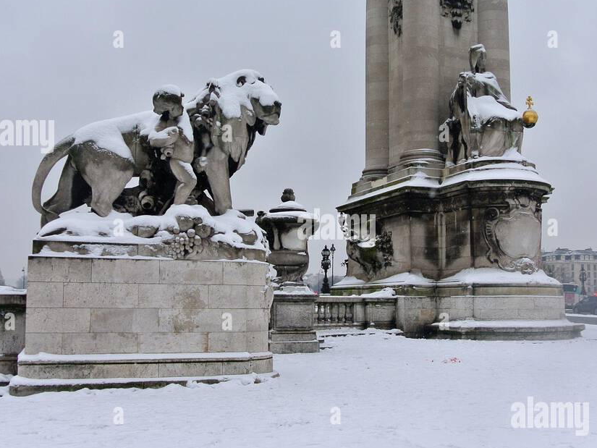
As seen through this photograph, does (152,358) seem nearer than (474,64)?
Yes

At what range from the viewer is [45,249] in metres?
8.25

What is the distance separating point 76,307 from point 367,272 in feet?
44.2

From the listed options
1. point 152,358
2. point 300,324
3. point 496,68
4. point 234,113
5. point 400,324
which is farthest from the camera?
point 496,68

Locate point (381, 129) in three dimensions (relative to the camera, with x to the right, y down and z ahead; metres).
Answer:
(3.01, -3.40, 22.61)

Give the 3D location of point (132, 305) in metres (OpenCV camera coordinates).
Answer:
(-2.18, 1.07, 8.31)

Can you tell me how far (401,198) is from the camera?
61.9 ft

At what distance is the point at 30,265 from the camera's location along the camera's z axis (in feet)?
26.7

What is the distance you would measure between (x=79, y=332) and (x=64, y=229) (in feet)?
4.54

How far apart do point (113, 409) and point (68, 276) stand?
2196 millimetres

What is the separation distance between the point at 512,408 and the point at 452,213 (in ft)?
39.7

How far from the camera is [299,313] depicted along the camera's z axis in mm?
13524

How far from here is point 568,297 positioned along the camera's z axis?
62.4 metres

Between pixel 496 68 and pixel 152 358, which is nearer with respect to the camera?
pixel 152 358

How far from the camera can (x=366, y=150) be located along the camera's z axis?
23085 mm

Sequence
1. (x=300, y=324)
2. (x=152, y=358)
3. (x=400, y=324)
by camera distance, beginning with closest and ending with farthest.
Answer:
(x=152, y=358), (x=300, y=324), (x=400, y=324)

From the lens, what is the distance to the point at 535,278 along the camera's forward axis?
16.7 meters

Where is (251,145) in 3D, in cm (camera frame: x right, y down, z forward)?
(-75, -126, 1018)

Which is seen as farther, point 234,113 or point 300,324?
point 300,324

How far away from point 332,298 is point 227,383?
9300 millimetres

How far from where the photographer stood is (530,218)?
672 inches

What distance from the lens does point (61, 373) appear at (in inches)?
313

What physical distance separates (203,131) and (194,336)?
3.06 metres
